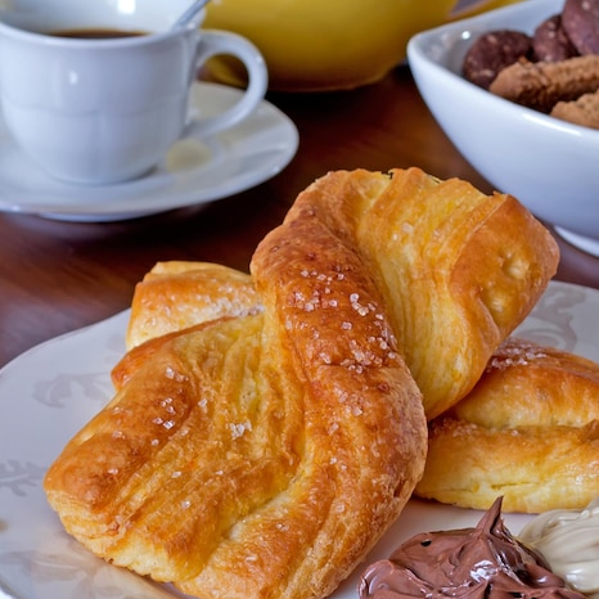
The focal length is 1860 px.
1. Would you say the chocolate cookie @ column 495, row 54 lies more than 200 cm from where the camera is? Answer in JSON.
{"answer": false}
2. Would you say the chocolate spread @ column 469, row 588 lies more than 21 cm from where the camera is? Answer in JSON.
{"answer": true}
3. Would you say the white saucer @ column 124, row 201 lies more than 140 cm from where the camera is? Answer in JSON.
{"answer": false}
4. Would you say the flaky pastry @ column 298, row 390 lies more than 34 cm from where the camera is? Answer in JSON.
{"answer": true}
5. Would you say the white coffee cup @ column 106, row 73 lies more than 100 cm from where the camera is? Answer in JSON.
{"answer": false}
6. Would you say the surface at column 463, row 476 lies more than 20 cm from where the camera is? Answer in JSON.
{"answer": true}
